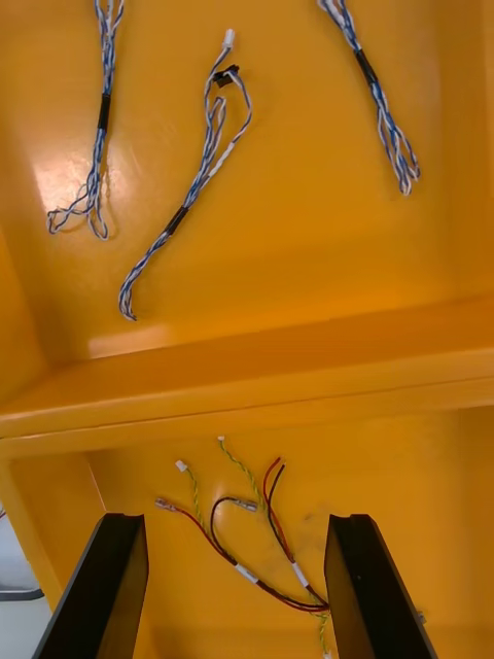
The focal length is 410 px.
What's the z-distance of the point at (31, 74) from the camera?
The image puts the point at (31, 74) at a depth of 237 mm.
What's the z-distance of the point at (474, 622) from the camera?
The image puts the point at (474, 622) at a depth of 312 mm.
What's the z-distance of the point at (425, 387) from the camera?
The image puts the point at (425, 387) at a depth of 195 mm.
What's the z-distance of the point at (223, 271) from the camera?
The image puts the point at (223, 271) at a depth of 256 mm.
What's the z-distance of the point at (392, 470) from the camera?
The image puts the point at (392, 470) at a depth of 282 mm.
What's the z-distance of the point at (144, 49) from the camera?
The image puts the point at (144, 49) at a depth of 223 mm.
